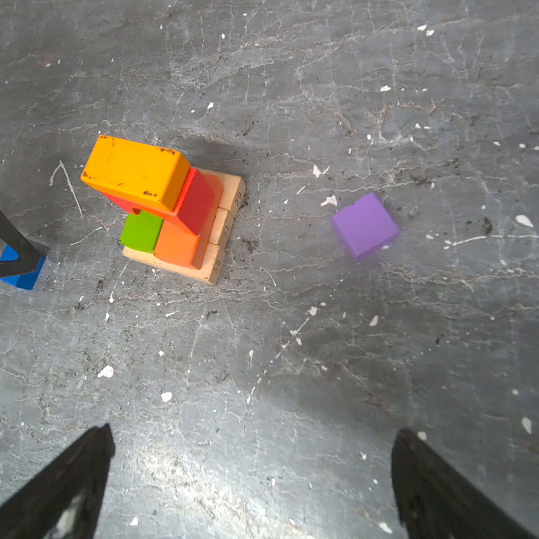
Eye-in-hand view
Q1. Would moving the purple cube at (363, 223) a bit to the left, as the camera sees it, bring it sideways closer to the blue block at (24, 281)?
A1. yes

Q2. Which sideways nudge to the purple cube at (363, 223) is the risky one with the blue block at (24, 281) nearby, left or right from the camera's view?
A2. left

